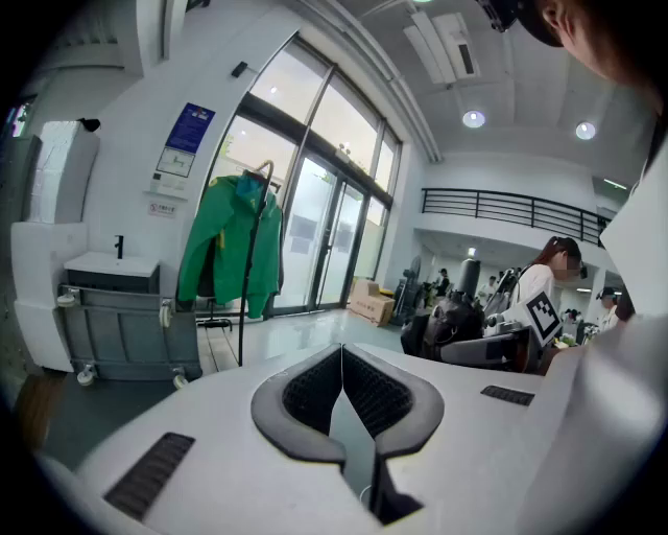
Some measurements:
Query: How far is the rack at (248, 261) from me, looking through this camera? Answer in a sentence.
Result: The rack at (248, 261) sits about 0.69 metres away.
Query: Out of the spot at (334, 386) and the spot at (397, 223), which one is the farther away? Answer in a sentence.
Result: That would be the spot at (397, 223).
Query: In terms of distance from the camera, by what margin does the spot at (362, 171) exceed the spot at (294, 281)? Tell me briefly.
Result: Approximately 0.36 metres.
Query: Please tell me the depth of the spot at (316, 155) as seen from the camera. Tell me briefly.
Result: Looks like 2.03 metres.
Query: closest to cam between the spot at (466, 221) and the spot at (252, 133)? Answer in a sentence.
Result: That would be the spot at (252, 133).
